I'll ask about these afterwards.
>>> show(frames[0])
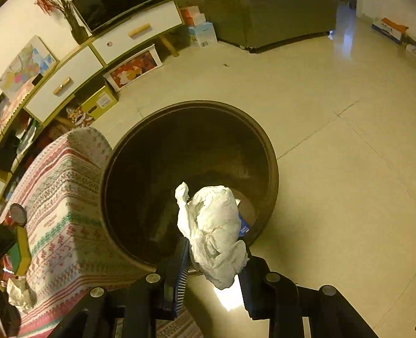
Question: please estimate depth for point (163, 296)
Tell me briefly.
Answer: Roughly 2.5 in from the viewpoint.

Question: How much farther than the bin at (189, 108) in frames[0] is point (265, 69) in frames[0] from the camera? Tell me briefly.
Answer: Something like 18.1 in.

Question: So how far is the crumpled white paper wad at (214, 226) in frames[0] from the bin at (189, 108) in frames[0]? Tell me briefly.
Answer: About 9.1 in.

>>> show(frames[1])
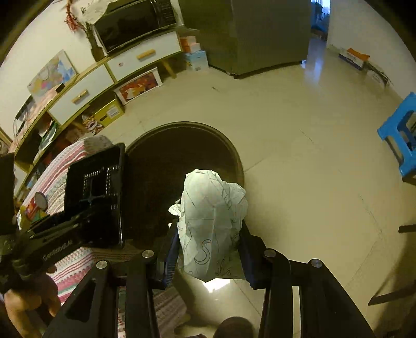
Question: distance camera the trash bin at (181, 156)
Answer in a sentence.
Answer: It's about 14.8 in away.

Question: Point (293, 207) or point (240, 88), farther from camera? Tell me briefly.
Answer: Looks like point (240, 88).

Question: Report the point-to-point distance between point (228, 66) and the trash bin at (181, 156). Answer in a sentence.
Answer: My estimate is 32.8 in.

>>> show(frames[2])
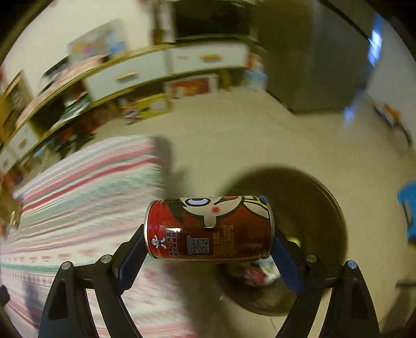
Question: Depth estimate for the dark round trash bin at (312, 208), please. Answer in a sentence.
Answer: That's 10.9 in.

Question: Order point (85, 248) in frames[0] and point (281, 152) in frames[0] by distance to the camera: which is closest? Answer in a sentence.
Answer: It's point (85, 248) in frames[0].

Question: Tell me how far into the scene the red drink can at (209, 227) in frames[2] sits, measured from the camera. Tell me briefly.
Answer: Approximately 3.7 in.

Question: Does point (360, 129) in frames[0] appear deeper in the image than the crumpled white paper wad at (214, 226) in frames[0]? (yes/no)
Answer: Yes.

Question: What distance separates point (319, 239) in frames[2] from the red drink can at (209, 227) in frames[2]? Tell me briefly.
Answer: approx 11.7 in

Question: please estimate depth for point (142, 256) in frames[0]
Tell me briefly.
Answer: Close to 8.7 in.

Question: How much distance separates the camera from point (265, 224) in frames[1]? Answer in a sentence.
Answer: That's 18.4 in.

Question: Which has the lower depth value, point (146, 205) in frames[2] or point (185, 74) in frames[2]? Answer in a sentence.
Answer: Point (146, 205) in frames[2] is closest.

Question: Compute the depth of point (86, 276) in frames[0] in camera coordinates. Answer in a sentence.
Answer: Point (86, 276) in frames[0] sits about 7.0 in away.

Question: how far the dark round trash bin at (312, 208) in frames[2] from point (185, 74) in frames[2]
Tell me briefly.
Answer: Around 37.1 in, point to point.

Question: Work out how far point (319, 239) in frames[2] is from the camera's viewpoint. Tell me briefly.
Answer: 10.2 in, roughly.

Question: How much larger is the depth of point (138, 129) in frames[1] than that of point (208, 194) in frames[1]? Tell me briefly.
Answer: 26.8 in.

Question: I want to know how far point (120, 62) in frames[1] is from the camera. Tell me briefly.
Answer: Estimated at 25.2 in.

